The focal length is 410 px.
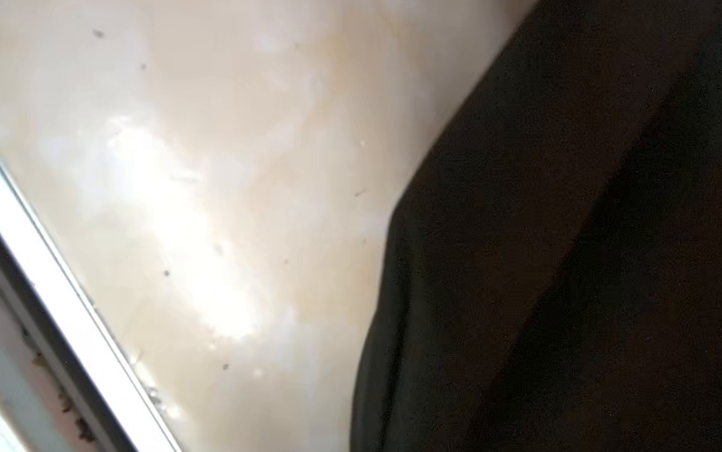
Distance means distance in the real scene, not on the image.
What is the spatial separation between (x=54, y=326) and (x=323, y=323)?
58 mm

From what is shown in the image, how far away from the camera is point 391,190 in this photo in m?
0.090

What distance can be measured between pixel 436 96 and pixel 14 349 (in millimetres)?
104

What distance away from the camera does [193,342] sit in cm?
8.9

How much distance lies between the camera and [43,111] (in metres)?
0.086

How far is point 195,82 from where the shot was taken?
0.287 ft

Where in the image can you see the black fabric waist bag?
[668,358]

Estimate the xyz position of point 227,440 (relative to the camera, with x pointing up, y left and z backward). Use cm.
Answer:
(-4.7, 3.1, -9.0)

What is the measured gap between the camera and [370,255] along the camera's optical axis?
9.0cm

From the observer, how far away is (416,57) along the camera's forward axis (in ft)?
0.294

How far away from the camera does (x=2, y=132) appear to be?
3.38 inches

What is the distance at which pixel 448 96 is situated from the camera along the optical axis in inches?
3.58

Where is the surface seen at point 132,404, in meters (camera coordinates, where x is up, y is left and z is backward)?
(-0.038, 0.051, -0.089)

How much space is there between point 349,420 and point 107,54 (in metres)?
0.088

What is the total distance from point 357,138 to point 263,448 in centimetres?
6.9
